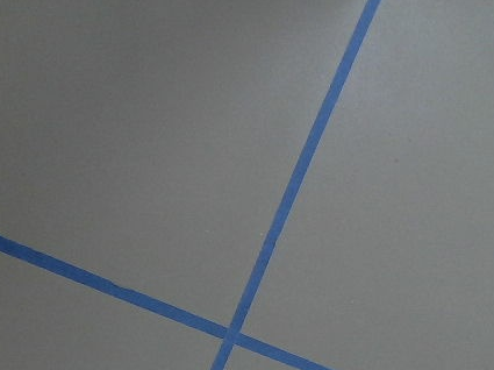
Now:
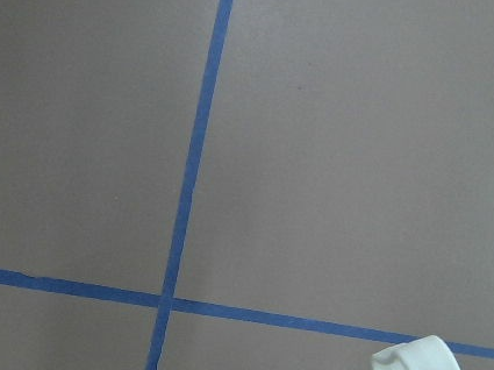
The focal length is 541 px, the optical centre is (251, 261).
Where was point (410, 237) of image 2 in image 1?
[479, 323]
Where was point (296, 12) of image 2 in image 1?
[407, 91]
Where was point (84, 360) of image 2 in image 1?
out of view
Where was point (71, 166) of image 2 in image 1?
[174, 195]
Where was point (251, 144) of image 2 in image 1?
[340, 205]
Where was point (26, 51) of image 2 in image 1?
[158, 89]
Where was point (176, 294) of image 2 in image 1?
[242, 330]
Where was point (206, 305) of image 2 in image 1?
[268, 346]
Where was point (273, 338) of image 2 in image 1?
out of view
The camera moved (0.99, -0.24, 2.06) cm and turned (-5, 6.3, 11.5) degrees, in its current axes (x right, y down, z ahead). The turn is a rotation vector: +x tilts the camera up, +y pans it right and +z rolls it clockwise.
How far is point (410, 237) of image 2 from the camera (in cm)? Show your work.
In image 1: (479, 323)
Lens distortion: small
Corrected for the turn = (479, 323) rotated by (5, -6.3, -11.5) degrees = (414, 235)
Parallax in x = 414 - 410 = 4 px, too small to triangulate
Depth ≈ 48.9 cm
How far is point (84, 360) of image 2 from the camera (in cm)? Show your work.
In image 1: out of view, so can't triangulate
Depth ≈ 38.6 cm
